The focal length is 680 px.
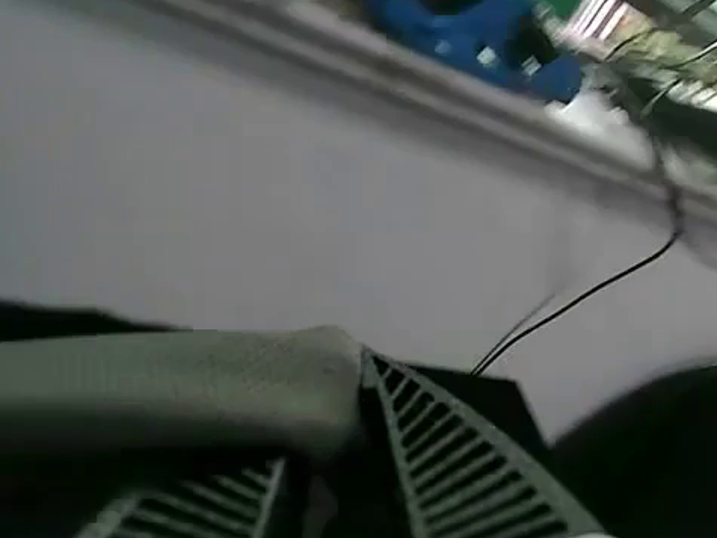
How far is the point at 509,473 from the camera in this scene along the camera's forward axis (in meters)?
0.094

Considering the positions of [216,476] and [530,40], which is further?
[530,40]

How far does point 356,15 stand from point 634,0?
23.06 inches

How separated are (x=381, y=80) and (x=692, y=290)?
393 mm

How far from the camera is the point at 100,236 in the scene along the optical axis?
1.461 feet

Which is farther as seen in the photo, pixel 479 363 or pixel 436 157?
pixel 479 363

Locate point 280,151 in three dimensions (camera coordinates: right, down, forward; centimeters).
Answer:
(-4.9, -7.4, 43.0)

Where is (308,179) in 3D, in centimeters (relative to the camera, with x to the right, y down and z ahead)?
(-3.3, -5.9, 44.9)

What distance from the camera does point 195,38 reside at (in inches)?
14.48

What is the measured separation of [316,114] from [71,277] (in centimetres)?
19.7

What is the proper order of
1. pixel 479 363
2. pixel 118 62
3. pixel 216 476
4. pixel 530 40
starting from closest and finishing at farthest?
pixel 216 476 < pixel 118 62 < pixel 530 40 < pixel 479 363

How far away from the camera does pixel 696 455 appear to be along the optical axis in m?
0.667

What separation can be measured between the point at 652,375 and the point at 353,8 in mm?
512

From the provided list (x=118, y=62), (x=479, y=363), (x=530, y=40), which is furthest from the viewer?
(x=479, y=363)

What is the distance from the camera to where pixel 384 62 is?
391 mm

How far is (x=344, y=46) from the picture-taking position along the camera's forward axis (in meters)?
0.376

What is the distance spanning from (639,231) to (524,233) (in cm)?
10.5

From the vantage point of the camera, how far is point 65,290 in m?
0.467

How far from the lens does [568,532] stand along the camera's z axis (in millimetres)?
84

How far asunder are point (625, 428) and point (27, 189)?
2.039ft

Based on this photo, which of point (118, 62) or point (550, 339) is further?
point (550, 339)

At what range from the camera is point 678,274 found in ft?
1.998

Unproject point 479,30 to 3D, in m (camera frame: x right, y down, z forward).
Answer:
(0.077, -0.151, 0.430)
